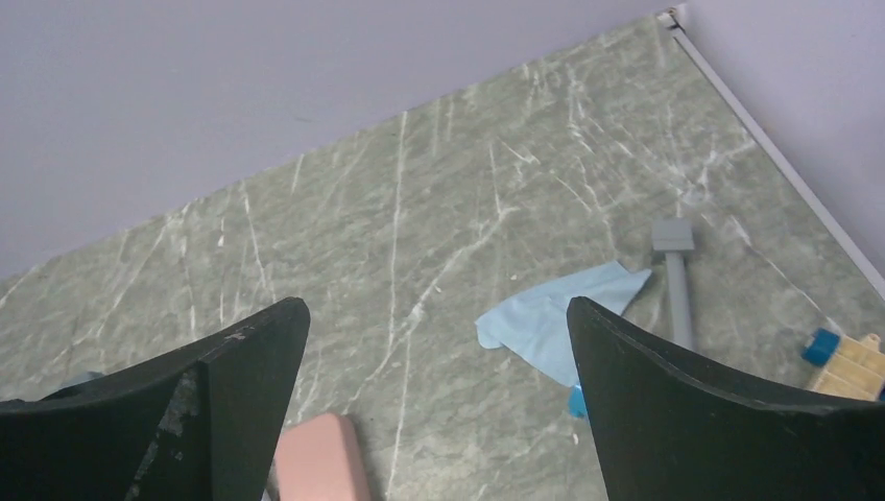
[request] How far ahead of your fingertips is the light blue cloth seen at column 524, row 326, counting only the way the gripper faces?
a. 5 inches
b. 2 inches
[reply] a
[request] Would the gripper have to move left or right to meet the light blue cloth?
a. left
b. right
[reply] b
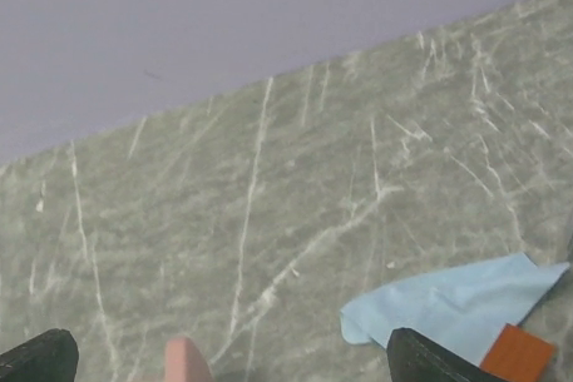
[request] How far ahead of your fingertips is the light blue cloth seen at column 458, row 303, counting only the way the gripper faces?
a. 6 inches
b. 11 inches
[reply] a
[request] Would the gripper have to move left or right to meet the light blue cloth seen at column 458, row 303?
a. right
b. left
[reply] a
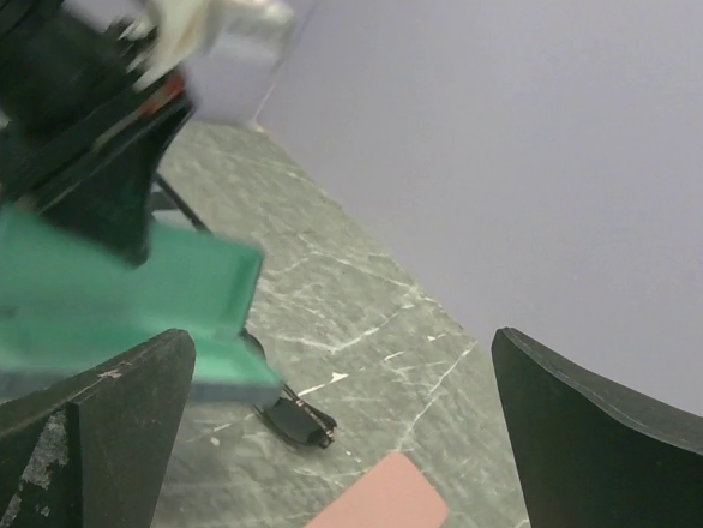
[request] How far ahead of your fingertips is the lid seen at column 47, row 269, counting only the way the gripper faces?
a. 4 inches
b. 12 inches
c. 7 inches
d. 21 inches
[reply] a
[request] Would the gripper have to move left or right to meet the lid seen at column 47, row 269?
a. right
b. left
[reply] b
